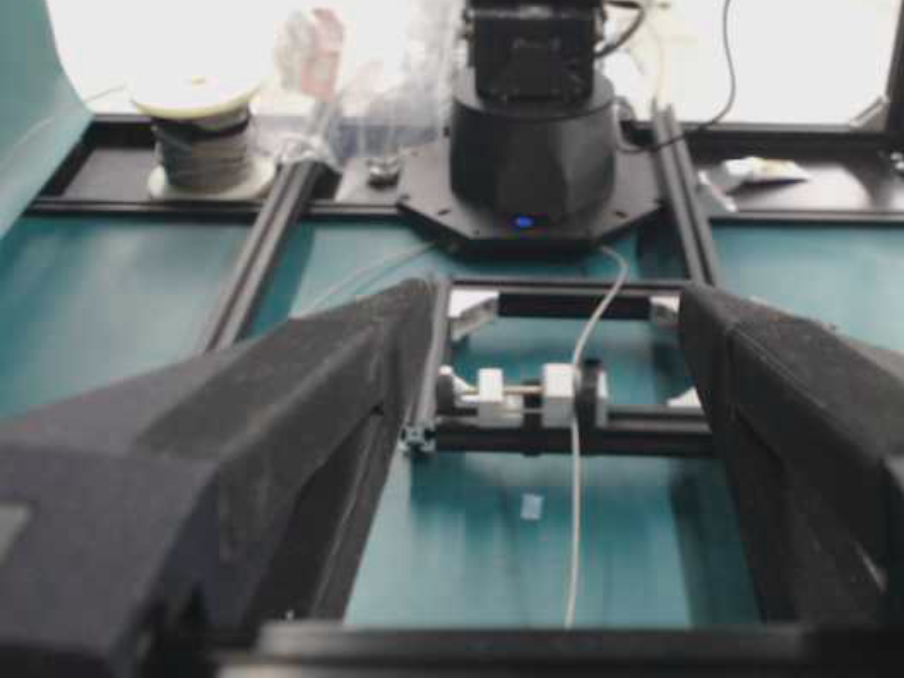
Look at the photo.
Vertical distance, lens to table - 38 cm.
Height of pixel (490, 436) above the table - 3 cm.
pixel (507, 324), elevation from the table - 0 cm.
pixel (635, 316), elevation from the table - 2 cm.
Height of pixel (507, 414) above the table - 4 cm.
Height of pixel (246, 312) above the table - 2 cm.
